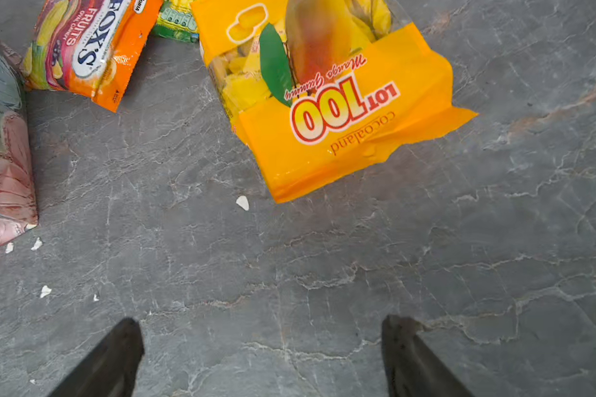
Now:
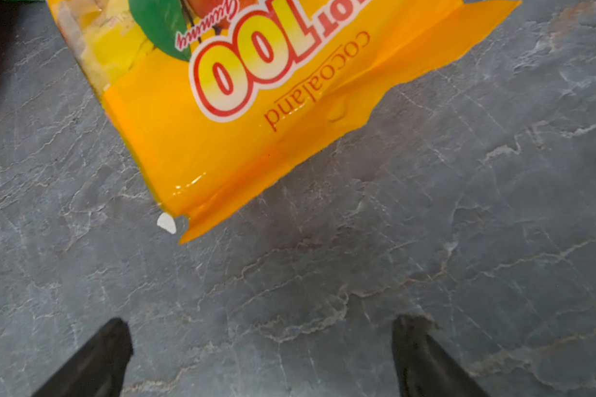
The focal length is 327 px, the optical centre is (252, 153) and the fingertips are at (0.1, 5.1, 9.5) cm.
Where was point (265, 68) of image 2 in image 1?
[334, 120]
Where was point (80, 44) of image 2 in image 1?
[223, 83]
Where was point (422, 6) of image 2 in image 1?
[426, 105]
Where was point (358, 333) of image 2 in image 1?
[360, 291]
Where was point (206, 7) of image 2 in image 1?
[304, 79]
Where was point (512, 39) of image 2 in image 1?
[484, 131]
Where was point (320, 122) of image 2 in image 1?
[359, 156]
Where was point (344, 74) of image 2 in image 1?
[378, 132]
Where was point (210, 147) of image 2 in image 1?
[297, 156]
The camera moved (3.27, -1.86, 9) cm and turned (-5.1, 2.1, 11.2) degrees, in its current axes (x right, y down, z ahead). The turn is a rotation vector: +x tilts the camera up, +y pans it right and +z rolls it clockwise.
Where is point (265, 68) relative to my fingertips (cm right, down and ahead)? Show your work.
Match in image 1: (334, 120)
Lens distortion: small
With the camera's turn undone = (334, 120) rotated by (5.1, -2.1, -11.2) degrees = (312, 76)
Parallax in x = 312 - 265 = 47 px
Pixels from centre = 312 - 252 = 60 px
Depth = (focal length * move right - pixels from centre * move ahead) / parallax = (327 * 3.27 - 60 * 9) / 47 = (1069.29 - 540) / 47 = 529.29 / 47 = 11.3 cm
Right of the camera ≈ 0.4 cm
Down from the camera ≈ -2.7 cm
Offset = (right, down, depth) - fingertips = (0.4, -2.7, 11.3) - (0.1, 5.1, 9.5) = (0.3, -7.8, 1.8) cm
Between the fingers? no
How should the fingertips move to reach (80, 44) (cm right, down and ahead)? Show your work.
Match in image 1: (223, 83)
Lens distortion: small
With the camera's turn undone = (223, 83) rotated by (5.1, -2.1, -11.2) degrees = (194, 60)
Parallax in x = 194 - 80 = 114 px
Pixels from centre = 194 - 252 = -58 px
Depth = (focal length * move right - pixels from centre * move ahead) / parallax = (327 * 3.27 - (-58) * 9) / 114 = (1069.29 - (-522)) / 114 = 1591.29 / 114 = 14.0 cm
Right of the camera ≈ -7.5 cm
Down from the camera ≈ -4.3 cm
Offset = (right, down, depth) - fingertips = (-7.5, -4.3, 14.0) - (0.1, 5.1, 9.5) = (-7.6, -9.4, 4.5) cm
Between the fingers? no
